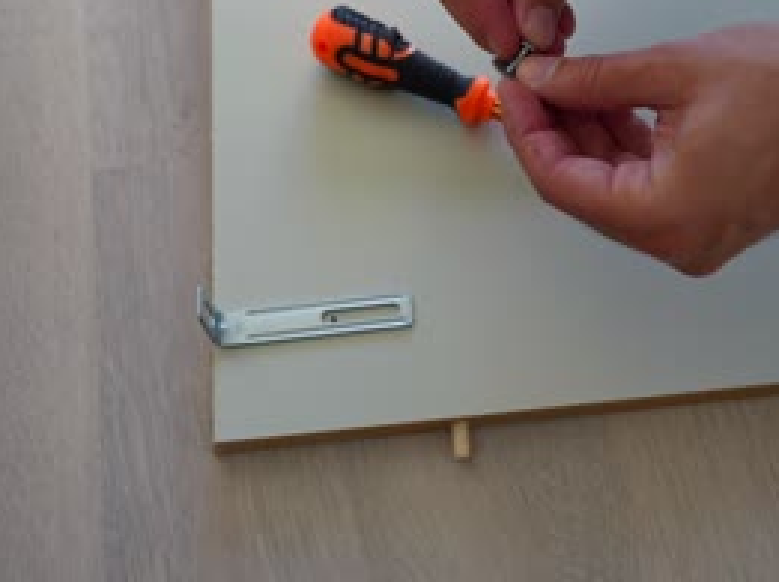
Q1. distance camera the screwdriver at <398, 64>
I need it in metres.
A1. 0.686 m

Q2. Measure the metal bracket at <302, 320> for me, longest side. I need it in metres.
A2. 0.098 m

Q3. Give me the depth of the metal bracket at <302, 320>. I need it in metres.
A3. 0.663 m

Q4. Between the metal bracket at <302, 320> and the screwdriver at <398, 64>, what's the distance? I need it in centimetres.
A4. 13.1 cm

